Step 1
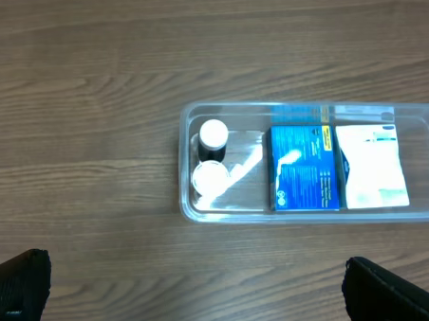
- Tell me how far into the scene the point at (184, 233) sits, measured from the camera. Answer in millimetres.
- Roughly 411 mm from the viewpoint.
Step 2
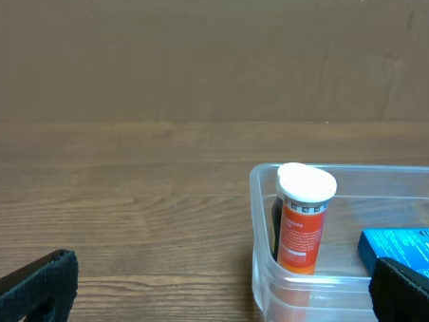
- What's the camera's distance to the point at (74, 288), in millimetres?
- Its depth is about 97 mm.
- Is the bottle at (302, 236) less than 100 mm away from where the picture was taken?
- no
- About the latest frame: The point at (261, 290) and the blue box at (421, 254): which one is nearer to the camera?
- Pretty sure it's the point at (261, 290).
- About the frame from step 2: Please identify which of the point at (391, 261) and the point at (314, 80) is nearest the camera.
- Going with the point at (391, 261).
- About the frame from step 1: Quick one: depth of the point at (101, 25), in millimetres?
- The point at (101, 25) sits about 447 mm away.
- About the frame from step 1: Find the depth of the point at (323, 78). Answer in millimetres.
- Around 468 mm.
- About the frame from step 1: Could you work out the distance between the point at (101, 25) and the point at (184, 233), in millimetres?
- The distance is about 328 mm.
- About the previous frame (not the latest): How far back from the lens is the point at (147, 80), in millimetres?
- 440 mm or so.
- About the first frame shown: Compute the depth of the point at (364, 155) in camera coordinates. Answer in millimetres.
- That's 404 mm.
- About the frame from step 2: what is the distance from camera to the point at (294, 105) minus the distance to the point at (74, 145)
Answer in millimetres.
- The point at (294, 105) is 81 mm farther back.
